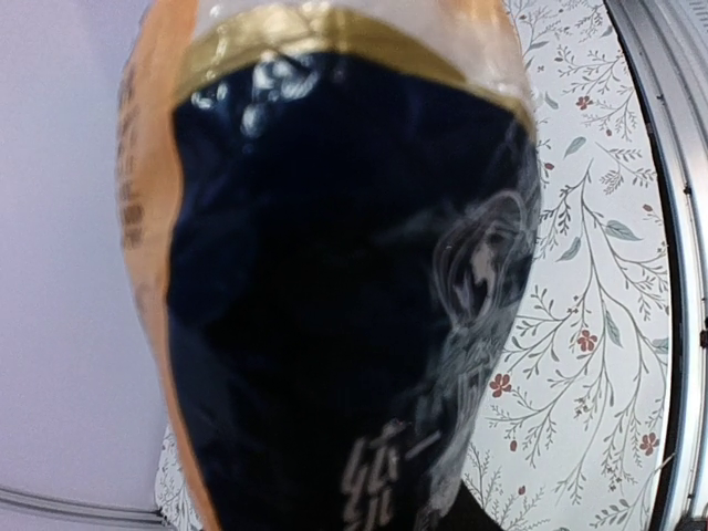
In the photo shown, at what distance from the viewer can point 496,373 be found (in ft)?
0.92

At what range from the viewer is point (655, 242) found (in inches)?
8.92

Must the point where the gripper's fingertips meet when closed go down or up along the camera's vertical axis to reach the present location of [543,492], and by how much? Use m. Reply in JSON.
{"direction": "down", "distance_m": 0.118}

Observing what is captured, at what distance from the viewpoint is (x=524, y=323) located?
28.1 cm

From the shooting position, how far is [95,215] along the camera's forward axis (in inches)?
21.83

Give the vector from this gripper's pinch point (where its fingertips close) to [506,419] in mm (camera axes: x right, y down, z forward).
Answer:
(121, 72, 166)

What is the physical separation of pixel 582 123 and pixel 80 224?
0.73m

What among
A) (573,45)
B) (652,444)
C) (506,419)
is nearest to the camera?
(652,444)

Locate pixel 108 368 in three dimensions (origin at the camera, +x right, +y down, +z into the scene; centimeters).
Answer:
(-42.4, 19.0, 55.1)

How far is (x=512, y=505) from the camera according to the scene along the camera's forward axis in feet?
0.74

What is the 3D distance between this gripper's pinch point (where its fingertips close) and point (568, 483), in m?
0.22

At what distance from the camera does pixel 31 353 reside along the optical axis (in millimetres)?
451

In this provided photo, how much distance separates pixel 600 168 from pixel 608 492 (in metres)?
0.26

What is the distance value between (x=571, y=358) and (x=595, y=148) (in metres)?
0.19

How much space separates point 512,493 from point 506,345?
0.12 metres

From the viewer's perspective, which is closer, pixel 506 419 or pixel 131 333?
pixel 506 419

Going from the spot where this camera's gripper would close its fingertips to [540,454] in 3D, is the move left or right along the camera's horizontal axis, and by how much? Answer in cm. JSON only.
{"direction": "right", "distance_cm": 14.0}

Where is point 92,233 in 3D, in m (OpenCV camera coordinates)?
(-0.449, -0.047, 0.550)

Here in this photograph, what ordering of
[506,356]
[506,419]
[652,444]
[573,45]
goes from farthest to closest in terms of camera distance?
[573,45]
[506,356]
[506,419]
[652,444]

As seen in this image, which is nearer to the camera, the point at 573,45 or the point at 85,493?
the point at 573,45

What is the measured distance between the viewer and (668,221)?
22.4 cm

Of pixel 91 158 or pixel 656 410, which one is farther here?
pixel 91 158

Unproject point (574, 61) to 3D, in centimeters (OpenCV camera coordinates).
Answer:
(25.0, -22.2, 32.9)

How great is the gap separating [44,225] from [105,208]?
0.12 metres

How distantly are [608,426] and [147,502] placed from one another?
2.503ft

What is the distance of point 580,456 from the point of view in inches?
8.26

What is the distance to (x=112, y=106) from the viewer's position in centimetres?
57.3
